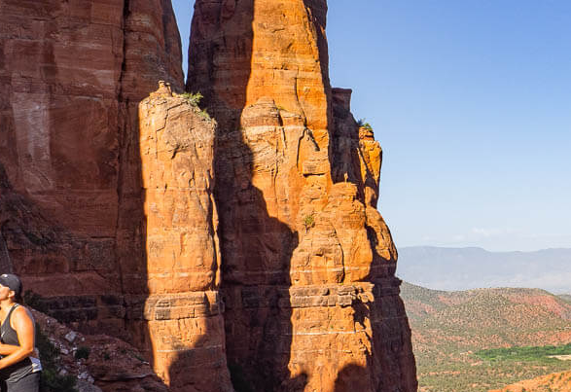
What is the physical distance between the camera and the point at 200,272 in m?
28.1

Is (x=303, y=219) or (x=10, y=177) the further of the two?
(x=303, y=219)

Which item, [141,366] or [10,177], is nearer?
[141,366]

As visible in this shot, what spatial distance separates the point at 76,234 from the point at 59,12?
25.4ft

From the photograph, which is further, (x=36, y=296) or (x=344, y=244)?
(x=344, y=244)

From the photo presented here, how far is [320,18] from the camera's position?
38250 millimetres

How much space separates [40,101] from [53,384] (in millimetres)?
14773

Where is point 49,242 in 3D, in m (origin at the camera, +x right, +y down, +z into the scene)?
(-7.99, 1.61, 26.91)

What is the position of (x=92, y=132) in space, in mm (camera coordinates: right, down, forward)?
(-6767, -2218, 28026)

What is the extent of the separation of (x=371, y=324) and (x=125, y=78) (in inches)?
592

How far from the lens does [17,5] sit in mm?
27129

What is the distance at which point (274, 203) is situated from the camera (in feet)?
111

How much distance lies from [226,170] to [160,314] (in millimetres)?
8618

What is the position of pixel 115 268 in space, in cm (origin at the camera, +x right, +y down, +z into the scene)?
(-611, 265, 2832)

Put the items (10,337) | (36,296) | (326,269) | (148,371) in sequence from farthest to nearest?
1. (326,269)
2. (36,296)
3. (148,371)
4. (10,337)

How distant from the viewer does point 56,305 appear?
26.6 meters

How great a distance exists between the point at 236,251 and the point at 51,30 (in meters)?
11.6

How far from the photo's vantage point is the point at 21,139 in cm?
2689

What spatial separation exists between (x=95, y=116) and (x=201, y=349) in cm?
910

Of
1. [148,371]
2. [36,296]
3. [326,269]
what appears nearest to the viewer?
[148,371]

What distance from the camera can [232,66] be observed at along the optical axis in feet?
115

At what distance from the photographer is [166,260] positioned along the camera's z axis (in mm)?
27839

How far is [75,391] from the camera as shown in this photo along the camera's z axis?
48.7 feet
